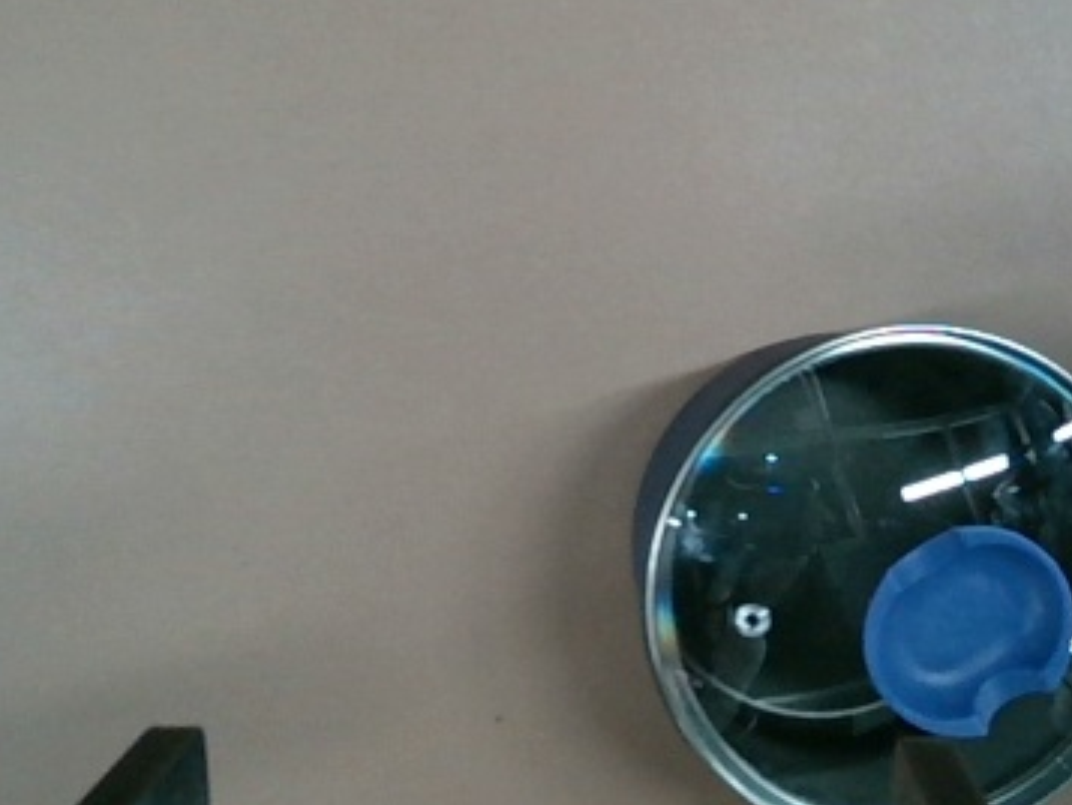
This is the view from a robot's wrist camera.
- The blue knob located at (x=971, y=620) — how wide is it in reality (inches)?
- About 2.5 inches.
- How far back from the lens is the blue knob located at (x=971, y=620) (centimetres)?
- About 33.4 centimetres.
